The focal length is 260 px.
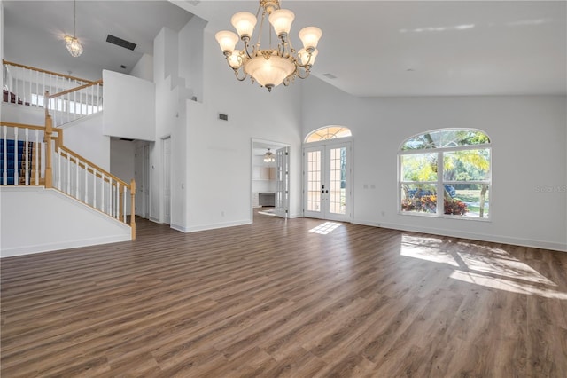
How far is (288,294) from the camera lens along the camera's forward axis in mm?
2699

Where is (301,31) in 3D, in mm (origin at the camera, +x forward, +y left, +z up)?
(2850, -202, 1752)

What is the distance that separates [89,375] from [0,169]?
5.95 metres

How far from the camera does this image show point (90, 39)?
24.9ft

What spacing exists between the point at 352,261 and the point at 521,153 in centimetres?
412

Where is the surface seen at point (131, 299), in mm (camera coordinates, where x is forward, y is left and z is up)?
(2541, 1510, -1096)

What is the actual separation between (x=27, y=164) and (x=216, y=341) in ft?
14.1

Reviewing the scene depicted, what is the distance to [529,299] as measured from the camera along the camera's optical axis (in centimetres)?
262

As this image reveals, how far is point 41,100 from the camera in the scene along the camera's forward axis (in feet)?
24.1

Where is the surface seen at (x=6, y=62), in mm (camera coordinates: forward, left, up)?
(6156, 6665, 3039)

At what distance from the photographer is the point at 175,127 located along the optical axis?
6418 mm

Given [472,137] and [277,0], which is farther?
[472,137]

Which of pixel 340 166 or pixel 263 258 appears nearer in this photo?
pixel 263 258

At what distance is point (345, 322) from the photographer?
2160 millimetres

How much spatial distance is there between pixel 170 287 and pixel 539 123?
6.71 m

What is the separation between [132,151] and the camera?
938 centimetres

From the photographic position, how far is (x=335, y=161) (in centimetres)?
781

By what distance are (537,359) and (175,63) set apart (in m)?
8.66

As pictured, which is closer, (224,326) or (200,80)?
(224,326)

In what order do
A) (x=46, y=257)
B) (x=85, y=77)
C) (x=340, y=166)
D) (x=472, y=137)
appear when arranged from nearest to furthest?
(x=46, y=257) → (x=472, y=137) → (x=340, y=166) → (x=85, y=77)

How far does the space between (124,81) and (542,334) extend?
904 cm

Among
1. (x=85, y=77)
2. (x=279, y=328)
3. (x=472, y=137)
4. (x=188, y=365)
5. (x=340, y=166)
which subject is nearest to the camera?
(x=188, y=365)

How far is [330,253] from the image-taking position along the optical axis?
168 inches
